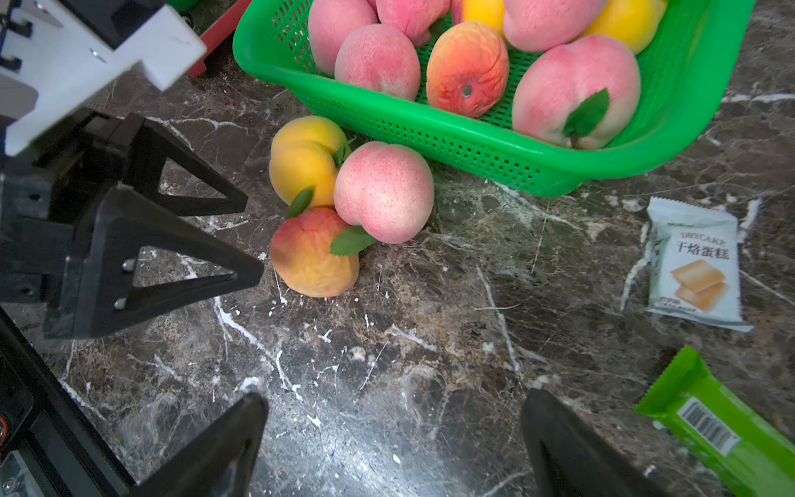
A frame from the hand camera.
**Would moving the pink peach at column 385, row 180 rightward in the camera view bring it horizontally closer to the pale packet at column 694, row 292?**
yes

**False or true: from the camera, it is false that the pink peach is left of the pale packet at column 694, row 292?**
false

